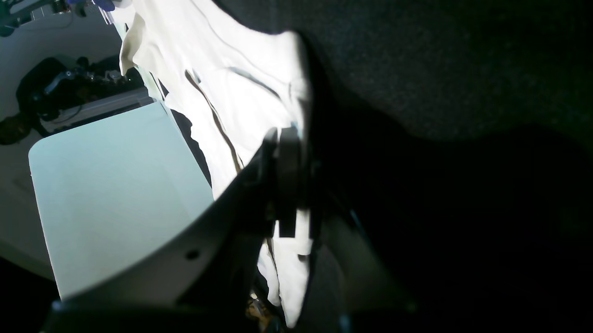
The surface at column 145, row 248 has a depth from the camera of 67cm.
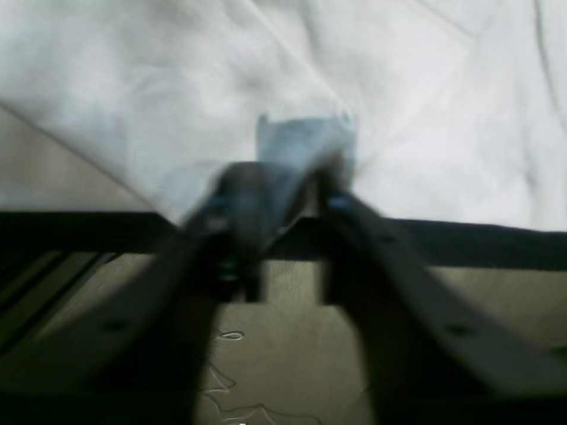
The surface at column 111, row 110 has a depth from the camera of 11cm.
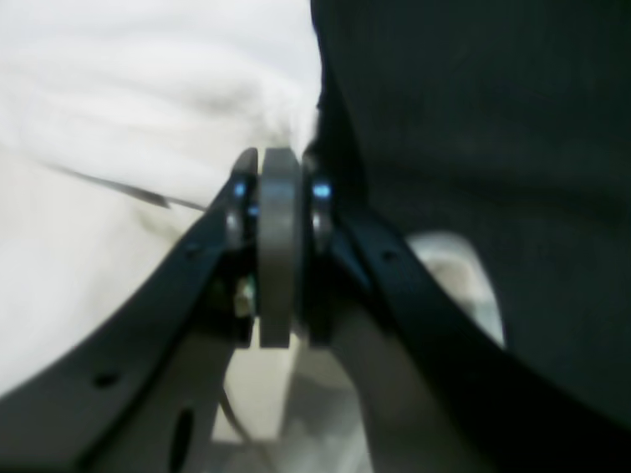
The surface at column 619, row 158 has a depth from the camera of 16cm.
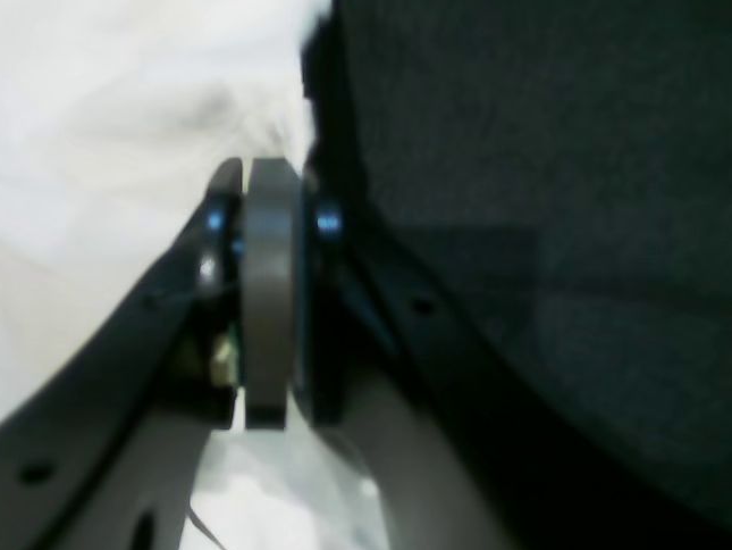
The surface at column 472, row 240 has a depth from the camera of 18cm.
